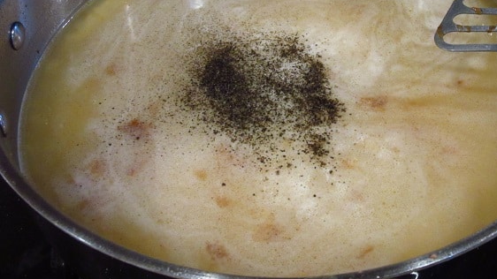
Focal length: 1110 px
**Give the 3D distance separating point column 126, row 13 and the ground black pepper near column 264, row 94.**
9.6 cm

**Give the depth of point column 57, row 183 relative to the camera.**
50.0 cm

**What's the distance from my viewpoint to the ground black pepper near column 264, row 94?**
53.1 cm

**Measure point column 384, row 163 to point column 57, row 183, straight line.**
14.7 cm

**From the camera, how far is point column 126, row 13?**
57.7 cm

**Guess how far point column 400, row 64 is from the lens.**
54.6 cm

